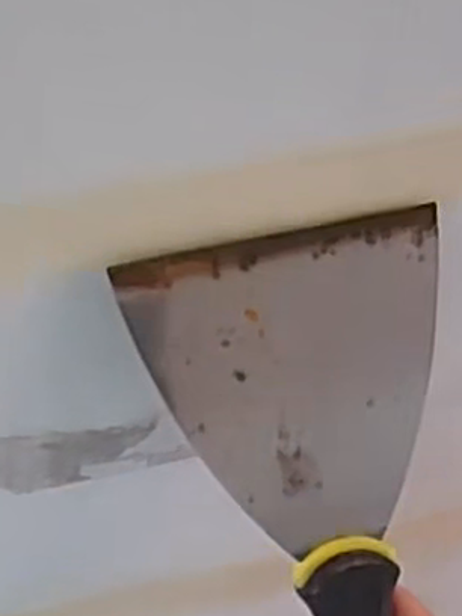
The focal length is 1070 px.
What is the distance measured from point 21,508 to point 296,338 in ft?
0.37

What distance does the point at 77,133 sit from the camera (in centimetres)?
46.1

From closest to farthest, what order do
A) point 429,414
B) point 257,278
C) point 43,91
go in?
point 257,278 < point 429,414 < point 43,91

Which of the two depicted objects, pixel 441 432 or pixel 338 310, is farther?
pixel 441 432

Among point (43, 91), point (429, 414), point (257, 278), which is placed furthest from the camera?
point (43, 91)

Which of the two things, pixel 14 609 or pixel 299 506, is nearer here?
pixel 299 506

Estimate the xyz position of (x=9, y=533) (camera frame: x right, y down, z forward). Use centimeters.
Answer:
(-7.4, 7.6, 35.5)

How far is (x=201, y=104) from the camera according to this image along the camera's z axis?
0.48m

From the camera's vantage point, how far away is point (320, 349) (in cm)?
31.0

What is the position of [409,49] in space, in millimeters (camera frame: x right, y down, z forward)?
(77, -110, 474)

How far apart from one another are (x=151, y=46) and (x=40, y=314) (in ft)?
0.63

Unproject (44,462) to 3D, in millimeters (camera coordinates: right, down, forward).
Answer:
(-59, 49, 337)

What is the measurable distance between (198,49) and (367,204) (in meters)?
0.19

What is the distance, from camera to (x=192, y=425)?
302 millimetres

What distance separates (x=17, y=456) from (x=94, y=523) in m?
0.05

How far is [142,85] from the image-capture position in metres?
0.47

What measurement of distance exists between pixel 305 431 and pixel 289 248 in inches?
2.08

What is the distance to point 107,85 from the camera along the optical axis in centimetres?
46.5

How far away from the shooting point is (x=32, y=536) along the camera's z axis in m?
0.36

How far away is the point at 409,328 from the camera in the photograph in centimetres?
31.3

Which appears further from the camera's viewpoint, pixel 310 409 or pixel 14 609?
pixel 14 609

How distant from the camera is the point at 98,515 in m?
0.37

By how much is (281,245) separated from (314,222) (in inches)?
0.47
